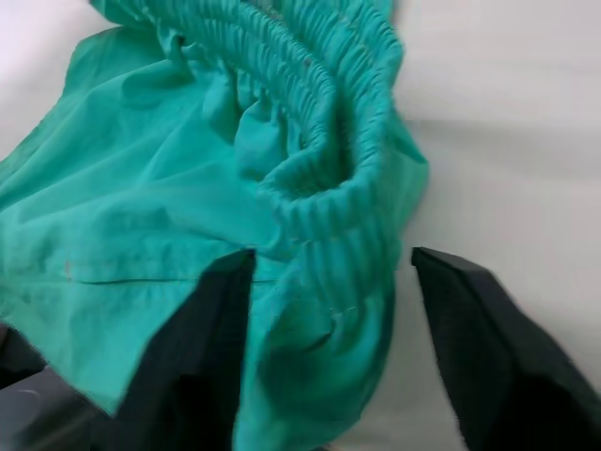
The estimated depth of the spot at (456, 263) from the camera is 8 centimetres.
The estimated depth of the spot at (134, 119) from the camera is 20 centimetres.
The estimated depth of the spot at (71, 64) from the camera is 24 centimetres.
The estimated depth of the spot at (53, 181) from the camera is 21 centimetres.
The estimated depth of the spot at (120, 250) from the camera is 15 centimetres.
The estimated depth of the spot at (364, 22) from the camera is 10 centimetres.
